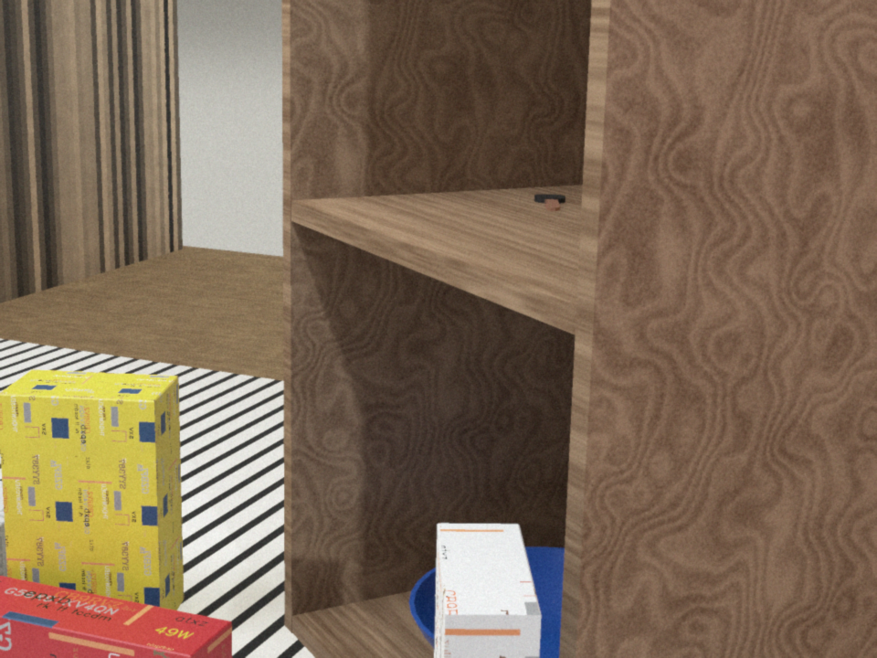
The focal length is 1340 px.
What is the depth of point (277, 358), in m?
4.07
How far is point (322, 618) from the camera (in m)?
0.86
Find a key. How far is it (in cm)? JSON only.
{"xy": [550, 201], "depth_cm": 80.5}
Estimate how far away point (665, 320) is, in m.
0.55
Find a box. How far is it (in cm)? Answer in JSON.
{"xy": [94, 483], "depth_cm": 83.5}
